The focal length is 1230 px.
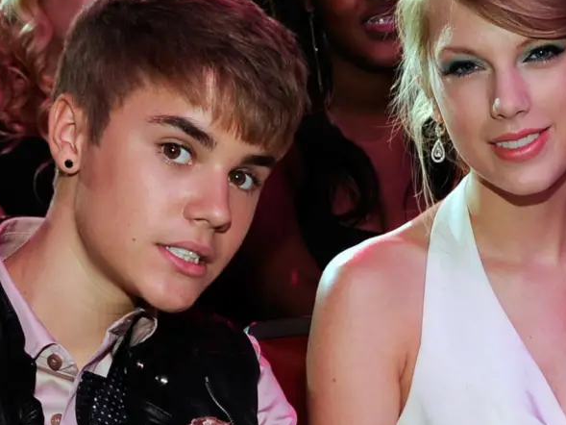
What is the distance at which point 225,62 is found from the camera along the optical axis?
155 centimetres

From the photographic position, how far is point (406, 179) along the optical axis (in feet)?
9.56

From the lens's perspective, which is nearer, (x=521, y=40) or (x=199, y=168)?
(x=199, y=168)

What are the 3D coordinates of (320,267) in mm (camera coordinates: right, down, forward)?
(84, 123, 2745)

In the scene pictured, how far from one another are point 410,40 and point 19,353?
2.85 ft

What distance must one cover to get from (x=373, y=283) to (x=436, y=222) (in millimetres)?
187

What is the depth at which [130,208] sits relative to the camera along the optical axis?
151cm

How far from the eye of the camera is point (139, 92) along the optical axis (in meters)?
1.54

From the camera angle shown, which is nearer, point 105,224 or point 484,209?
point 105,224

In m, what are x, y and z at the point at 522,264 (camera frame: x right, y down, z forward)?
(0.40, 0.09, 2.06)

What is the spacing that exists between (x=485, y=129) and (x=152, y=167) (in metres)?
0.60

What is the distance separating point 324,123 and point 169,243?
4.60 feet

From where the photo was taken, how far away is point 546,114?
187 cm

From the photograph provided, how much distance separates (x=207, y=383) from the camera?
168cm

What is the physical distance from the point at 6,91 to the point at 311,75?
876 mm

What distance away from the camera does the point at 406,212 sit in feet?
9.45

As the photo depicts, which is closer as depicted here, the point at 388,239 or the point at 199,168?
the point at 199,168

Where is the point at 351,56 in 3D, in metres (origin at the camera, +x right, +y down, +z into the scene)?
(0.16, -0.38, 2.95)

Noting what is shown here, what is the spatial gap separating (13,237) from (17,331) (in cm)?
20

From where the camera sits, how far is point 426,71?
6.51 ft

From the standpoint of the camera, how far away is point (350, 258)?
6.55 ft
